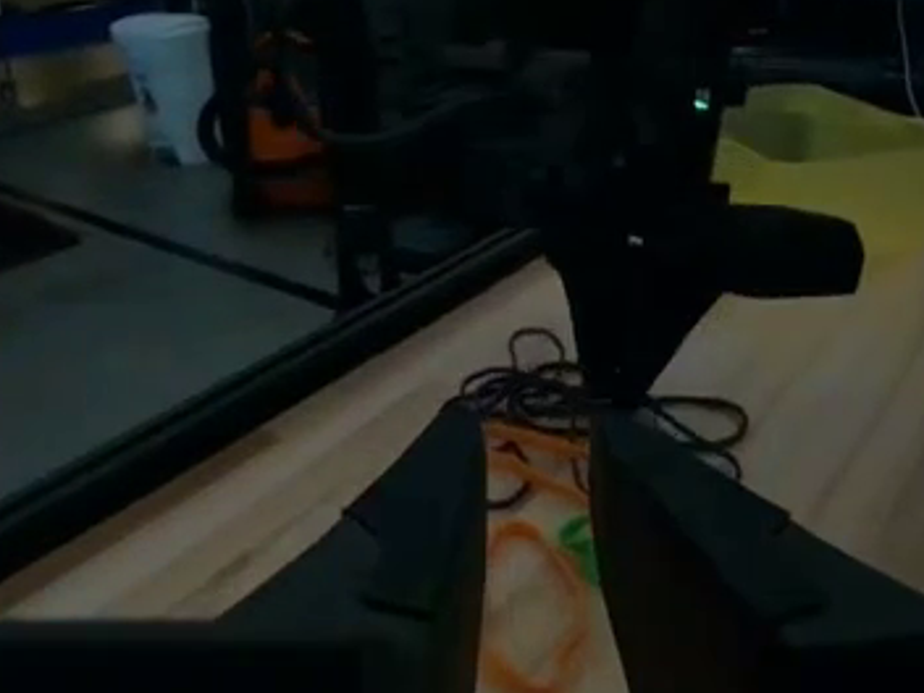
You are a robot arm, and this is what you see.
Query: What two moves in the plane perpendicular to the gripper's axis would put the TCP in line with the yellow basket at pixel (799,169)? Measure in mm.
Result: 184 mm to the right; 39 mm down.
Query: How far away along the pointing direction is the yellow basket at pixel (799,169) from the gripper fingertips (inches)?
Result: 16.0 in.
